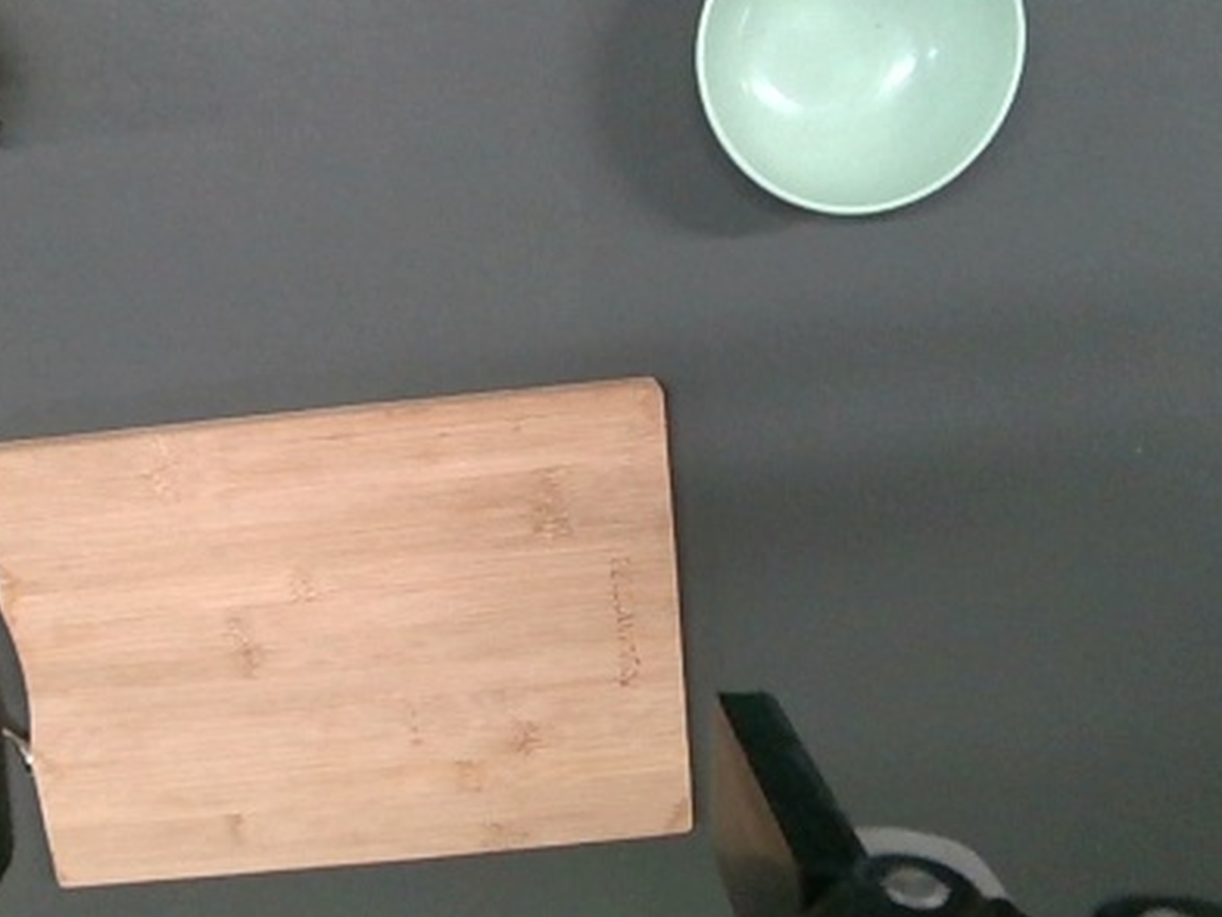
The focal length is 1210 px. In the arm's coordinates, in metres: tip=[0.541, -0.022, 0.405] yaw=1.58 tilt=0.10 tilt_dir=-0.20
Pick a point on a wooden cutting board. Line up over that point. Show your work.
Wooden cutting board: at (363, 631)
Spot straight below the gripper: (435, 289)
Offset right in the picture: about -0.038 m
Offset up in the picture: about -0.167 m
Picture right, in the arm's axes = (cos(yaw), sin(yaw)) = (cos(1.58), sin(1.58)) = (-0.009, 1.000)
Picture up, in the arm's axes = (-sin(yaw), cos(yaw)) = (-1.000, -0.009)
Move = offset right * picture right + offset up * picture up = -0.038 * (-0.009, 1.000) + (-0.167) * (-1.000, -0.009) = (0.167, -0.036) m
Target = tip + move = (0.541, -0.022) + (0.167, -0.036) = (0.708, -0.058) m
Length of the move = sqrt(0.167^2 + (-0.036)^2) = 0.171 m
Already lined up (within 0.02 m)? 0.171 >= 0.02, so no
